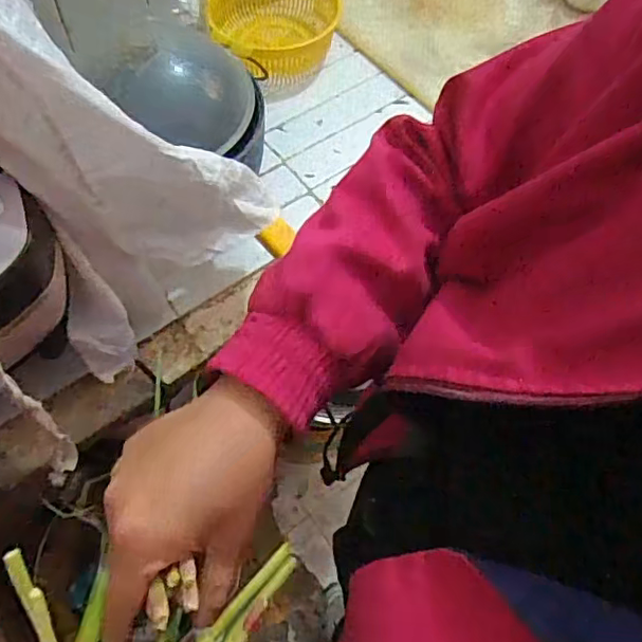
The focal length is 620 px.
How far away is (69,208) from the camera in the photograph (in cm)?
48.9

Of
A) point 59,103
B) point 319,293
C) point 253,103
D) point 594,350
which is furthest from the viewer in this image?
point 253,103

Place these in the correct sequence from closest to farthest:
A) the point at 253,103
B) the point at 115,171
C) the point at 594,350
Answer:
the point at 594,350, the point at 115,171, the point at 253,103

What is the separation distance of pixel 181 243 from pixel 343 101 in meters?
0.419

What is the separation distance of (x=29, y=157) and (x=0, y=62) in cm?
8.5

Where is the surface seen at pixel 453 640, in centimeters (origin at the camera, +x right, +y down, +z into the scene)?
(4.8, 11.6, 24.4)

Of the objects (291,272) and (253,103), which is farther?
(253,103)

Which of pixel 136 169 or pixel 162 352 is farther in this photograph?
pixel 162 352

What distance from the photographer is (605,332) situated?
9.20 inches

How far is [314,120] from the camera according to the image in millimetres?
863

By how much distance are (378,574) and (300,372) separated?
0.098 metres

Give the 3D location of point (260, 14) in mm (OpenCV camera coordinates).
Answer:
(-98, -496, 944)

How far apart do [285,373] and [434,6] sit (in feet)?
2.890

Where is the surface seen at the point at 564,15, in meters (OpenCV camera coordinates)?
(0.396, -0.500, 0.971)

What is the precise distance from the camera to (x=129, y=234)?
0.552 m

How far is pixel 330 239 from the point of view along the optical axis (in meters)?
0.342

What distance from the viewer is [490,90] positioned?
339 mm

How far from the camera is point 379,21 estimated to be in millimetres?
935

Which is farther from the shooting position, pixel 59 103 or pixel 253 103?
pixel 253 103

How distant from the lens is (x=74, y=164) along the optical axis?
0.452m

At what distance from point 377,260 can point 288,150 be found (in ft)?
1.780

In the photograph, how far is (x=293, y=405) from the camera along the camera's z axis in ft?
1.035

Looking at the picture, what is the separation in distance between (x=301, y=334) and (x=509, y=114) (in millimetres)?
161
